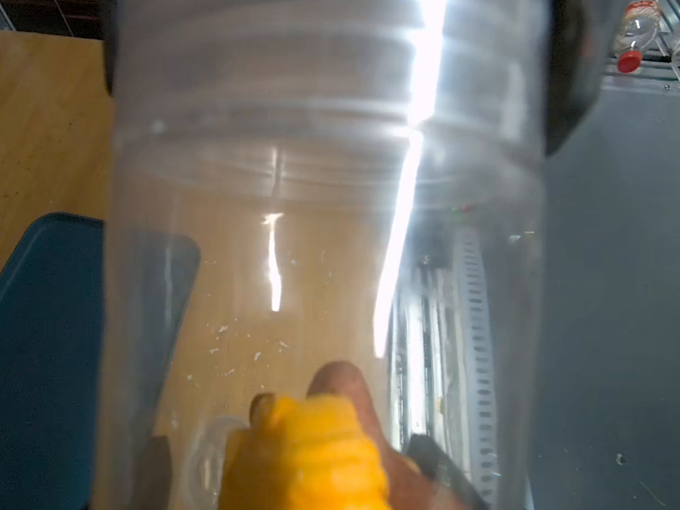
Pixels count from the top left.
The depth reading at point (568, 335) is 475 millimeters.
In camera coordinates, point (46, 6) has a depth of 570 millimeters.
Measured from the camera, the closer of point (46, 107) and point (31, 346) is point (31, 346).
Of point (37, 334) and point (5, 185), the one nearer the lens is point (37, 334).
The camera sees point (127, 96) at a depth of 66 millimeters.
